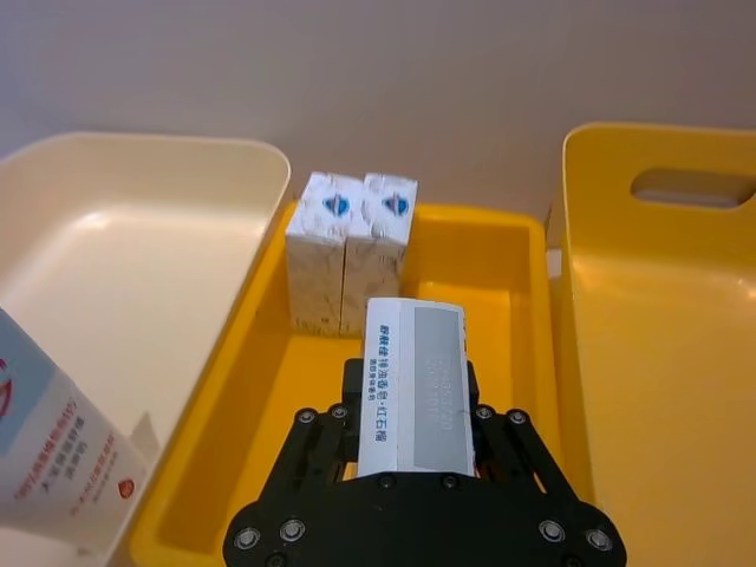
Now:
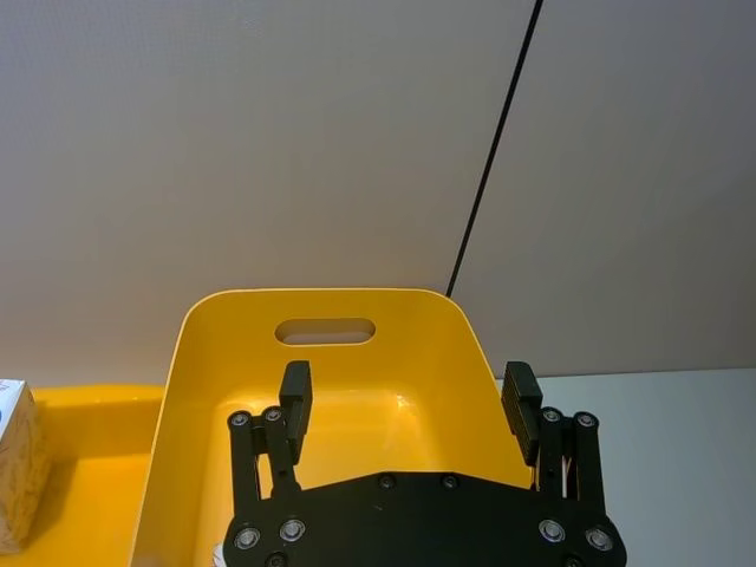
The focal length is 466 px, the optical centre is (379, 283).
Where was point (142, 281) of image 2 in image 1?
[516, 108]
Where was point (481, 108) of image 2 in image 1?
out of view
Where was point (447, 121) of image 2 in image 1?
out of view
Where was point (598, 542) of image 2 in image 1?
on the gripper
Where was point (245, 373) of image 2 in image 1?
[582, 230]
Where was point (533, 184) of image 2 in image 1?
out of view
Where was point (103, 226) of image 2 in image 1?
[504, 36]
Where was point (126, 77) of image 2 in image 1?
out of view
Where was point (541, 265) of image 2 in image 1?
out of view
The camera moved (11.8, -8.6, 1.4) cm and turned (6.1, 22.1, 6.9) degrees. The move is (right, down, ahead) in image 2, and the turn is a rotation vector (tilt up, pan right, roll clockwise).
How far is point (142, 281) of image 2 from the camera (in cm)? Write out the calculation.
Same point in image 1: (516, 108)
Lens distortion: small
Corrected for the turn = (516, 108) rotated by (-6.1, -22.1, -6.9) degrees = (314, 163)
Shift in x = 314 - 142 = 172 px
Pixels from centre = 314 - 379 = -65 px
Depth = (focal length × move right - pixels from centre × move ahead) / shift = (466 × 11.8 - (-65) × 1.4) / 172 = (5498.8 - (-91)) / 172 = 5589.8 / 172 = 32.5 cm
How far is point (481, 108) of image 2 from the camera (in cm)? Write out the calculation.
Same point in image 1: out of view, so can't triangulate
Estimated depth ≈ 27.3 cm
